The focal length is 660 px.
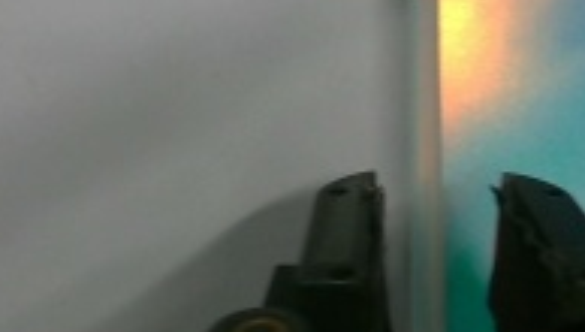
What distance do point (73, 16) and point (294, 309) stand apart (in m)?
0.078

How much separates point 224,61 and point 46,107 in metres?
0.031

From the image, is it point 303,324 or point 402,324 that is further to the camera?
point 402,324

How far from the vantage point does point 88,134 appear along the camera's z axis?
0.388ft

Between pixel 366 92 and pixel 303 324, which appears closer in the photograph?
pixel 303 324

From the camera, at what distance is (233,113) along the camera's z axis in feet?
0.392

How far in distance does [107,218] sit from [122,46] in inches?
1.24

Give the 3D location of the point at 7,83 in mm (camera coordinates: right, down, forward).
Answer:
(-49, -14, 121)

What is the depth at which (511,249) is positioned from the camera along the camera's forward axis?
0.083m

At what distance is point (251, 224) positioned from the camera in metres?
0.113

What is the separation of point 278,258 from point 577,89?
2.57 inches

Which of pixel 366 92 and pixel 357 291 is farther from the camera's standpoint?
pixel 366 92

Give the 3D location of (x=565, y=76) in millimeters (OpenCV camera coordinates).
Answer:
(53, -17, 122)

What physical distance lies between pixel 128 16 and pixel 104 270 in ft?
0.152

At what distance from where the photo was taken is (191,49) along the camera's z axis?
4.85 inches

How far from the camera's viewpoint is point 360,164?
116 mm

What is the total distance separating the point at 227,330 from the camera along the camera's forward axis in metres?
0.071

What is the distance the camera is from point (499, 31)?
12.5cm

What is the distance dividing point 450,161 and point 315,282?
5.2 cm

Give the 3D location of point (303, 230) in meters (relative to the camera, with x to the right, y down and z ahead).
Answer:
(0.002, 0.011, 0.113)

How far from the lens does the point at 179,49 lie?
123 mm
